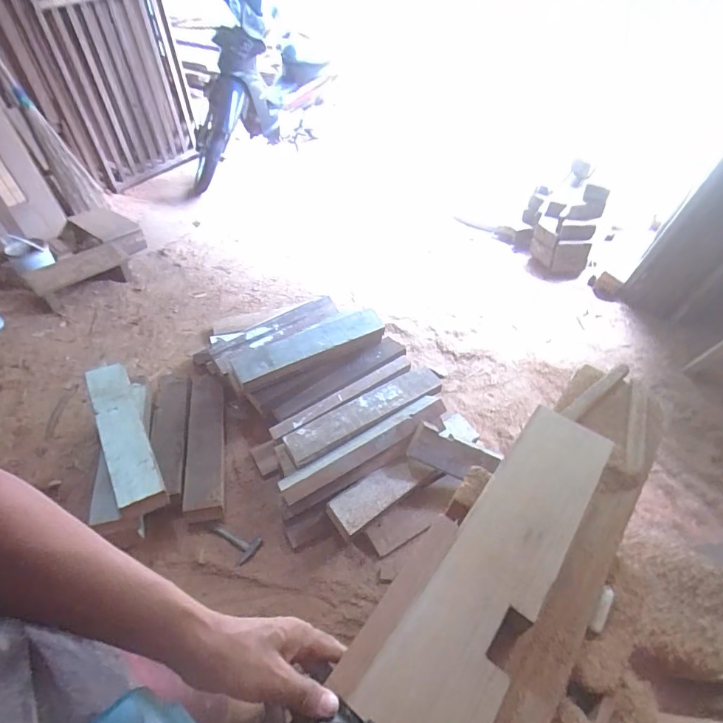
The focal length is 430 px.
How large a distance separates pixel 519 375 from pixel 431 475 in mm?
599

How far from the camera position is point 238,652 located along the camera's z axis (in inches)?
13.89

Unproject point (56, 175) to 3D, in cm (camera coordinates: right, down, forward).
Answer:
(-149.1, -91.1, 209.7)

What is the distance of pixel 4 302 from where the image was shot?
1835mm

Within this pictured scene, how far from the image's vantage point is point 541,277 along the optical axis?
205.7 centimetres

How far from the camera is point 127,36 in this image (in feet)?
7.192

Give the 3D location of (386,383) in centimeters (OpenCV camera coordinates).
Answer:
(8.5, 7.2, 142.7)

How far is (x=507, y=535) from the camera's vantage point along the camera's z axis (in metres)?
0.499

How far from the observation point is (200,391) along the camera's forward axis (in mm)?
1578

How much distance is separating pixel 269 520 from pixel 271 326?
2.247 ft

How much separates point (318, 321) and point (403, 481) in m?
0.714

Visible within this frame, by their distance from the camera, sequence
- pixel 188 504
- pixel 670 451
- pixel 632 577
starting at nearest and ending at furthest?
pixel 632 577 < pixel 188 504 < pixel 670 451

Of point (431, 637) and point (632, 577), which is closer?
point (431, 637)

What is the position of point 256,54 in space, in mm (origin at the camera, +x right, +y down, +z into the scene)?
(-501, -1463, 2043)

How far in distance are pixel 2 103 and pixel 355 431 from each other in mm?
2163

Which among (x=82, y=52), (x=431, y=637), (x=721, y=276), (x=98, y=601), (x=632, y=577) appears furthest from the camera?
(x=82, y=52)

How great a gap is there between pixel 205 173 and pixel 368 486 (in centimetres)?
189.4

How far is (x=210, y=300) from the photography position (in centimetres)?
190.9

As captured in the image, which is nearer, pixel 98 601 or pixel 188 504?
pixel 98 601

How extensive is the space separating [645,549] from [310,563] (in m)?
0.863

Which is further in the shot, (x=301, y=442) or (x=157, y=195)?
(x=157, y=195)

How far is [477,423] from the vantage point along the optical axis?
60.88 inches

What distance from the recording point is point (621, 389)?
735mm
